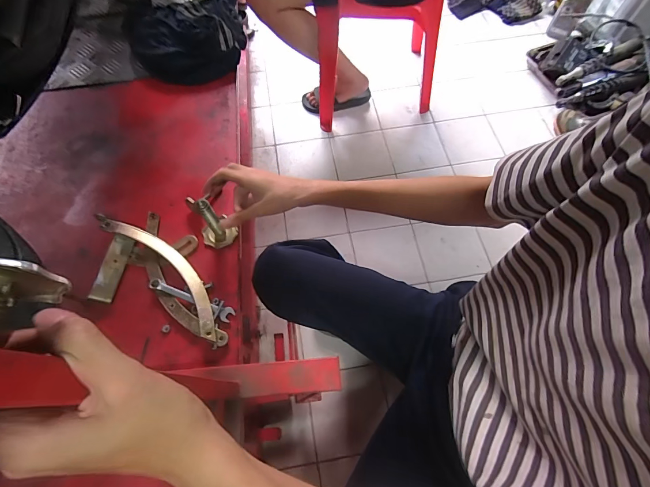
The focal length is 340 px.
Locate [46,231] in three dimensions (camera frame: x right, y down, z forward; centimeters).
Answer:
(-46.8, -2.0, 56.5)

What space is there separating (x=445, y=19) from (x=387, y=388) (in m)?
1.65

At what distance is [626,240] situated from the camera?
24.5 cm

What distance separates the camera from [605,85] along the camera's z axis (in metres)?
1.25

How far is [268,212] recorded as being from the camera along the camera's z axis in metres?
0.46

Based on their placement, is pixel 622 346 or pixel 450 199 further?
pixel 450 199

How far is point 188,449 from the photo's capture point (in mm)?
187

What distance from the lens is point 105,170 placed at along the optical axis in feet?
2.02

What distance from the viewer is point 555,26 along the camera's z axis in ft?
4.90

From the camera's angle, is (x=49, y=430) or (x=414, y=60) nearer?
(x=49, y=430)

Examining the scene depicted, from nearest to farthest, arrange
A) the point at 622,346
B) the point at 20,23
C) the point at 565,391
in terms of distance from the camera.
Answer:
the point at 622,346 → the point at 565,391 → the point at 20,23

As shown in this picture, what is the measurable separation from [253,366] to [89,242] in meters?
0.37

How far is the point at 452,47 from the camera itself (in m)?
1.50

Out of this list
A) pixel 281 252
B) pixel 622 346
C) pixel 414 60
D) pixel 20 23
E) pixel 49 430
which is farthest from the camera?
pixel 414 60

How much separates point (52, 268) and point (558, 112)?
1636mm

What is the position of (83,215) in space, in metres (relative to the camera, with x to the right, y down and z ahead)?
(-0.414, -0.048, 0.575)

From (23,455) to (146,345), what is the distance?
14.93 inches

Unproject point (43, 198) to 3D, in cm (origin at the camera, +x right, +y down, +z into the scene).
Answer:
(-49.8, -7.9, 59.4)

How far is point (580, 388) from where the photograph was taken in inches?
10.34

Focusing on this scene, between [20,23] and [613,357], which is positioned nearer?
[613,357]

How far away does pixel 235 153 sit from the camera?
24.27 inches

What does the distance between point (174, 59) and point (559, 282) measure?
0.76 metres

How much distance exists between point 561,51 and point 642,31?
1.063 feet
